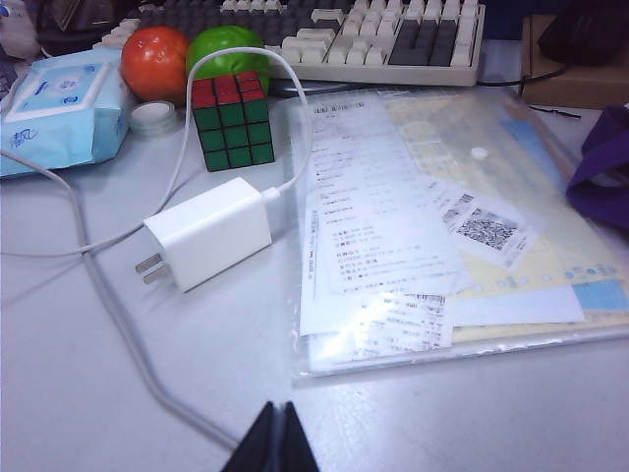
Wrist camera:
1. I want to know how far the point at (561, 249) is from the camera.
The estimated depth of the point at (561, 249) from the camera is 26.4 centimetres.
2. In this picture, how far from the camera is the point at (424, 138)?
The camera sees the point at (424, 138) at a depth of 36.8 centimetres.
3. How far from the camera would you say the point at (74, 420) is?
The depth of the point at (74, 420) is 22.3 centimetres.
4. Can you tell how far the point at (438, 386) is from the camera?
The camera sees the point at (438, 386) at a depth of 22.0 centimetres.
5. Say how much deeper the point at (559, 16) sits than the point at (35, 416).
Measured from the camera, the point at (559, 16) sits behind the point at (35, 416) by 20.5 centimetres.
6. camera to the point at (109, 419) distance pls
Relative to the camera, the point at (109, 419) sits at a depth of 22.2 centimetres.
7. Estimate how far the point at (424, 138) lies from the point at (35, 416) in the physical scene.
distance from the point at (35, 416) to the point at (424, 138) is roughly 31.9 centimetres
